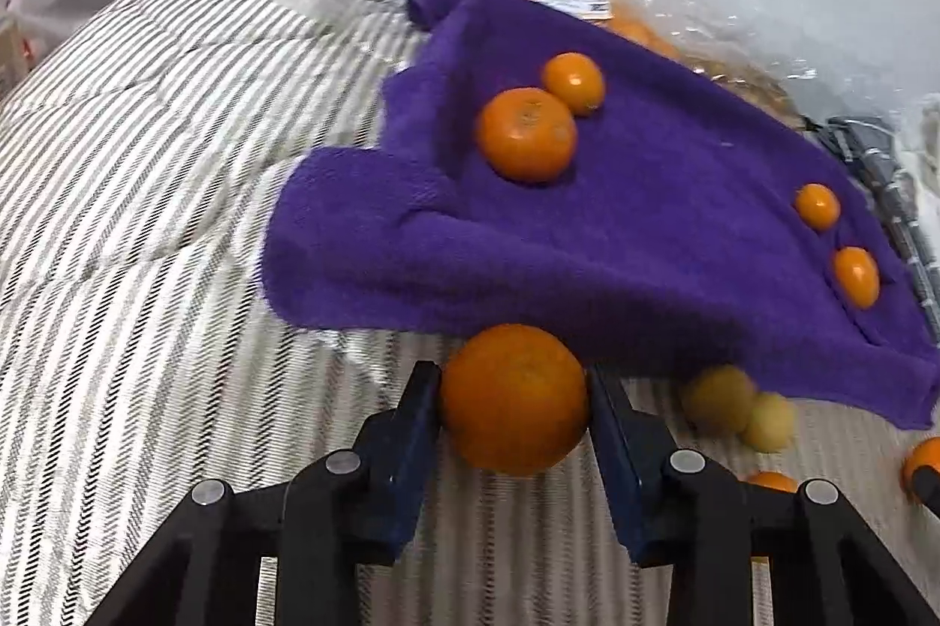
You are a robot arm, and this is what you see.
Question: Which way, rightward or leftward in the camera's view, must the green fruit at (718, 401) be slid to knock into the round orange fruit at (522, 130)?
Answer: Leftward.

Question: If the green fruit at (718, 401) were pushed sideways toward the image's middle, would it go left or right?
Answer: Left.

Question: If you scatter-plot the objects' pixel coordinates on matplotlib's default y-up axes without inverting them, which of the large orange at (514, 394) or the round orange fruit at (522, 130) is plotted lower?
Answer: The round orange fruit.

